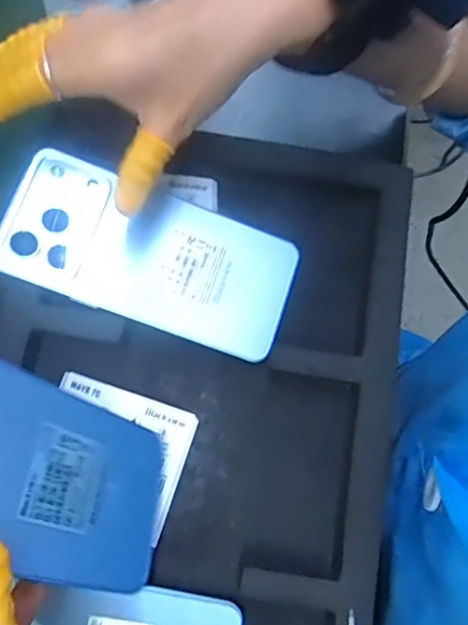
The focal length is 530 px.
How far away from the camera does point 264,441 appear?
300mm

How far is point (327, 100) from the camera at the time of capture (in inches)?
14.95

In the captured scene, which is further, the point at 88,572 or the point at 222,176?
the point at 222,176

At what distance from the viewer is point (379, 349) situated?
30.0cm

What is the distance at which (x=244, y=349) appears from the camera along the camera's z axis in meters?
0.302

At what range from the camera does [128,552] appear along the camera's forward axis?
247 millimetres

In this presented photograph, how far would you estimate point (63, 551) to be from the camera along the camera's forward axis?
8.59 inches

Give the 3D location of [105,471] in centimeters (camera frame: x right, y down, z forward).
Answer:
(-6.0, 7.4, 24.6)

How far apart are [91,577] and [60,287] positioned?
144 mm

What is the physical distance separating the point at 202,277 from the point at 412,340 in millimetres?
321

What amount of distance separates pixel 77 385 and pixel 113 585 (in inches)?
4.34

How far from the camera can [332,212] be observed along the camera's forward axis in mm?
321

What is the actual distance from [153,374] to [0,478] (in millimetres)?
109

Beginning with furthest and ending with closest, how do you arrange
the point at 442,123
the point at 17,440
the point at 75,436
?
1. the point at 442,123
2. the point at 75,436
3. the point at 17,440

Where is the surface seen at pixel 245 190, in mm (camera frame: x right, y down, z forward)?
(7, -75, 325)

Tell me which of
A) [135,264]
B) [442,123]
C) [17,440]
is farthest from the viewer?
[442,123]

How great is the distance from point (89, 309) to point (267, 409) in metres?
0.114

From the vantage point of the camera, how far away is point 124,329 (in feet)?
0.965

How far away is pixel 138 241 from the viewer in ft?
0.977

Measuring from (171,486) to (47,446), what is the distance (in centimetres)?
9.1

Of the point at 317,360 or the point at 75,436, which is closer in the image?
the point at 75,436

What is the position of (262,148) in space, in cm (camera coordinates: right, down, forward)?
(1.7, -9.8, 31.4)
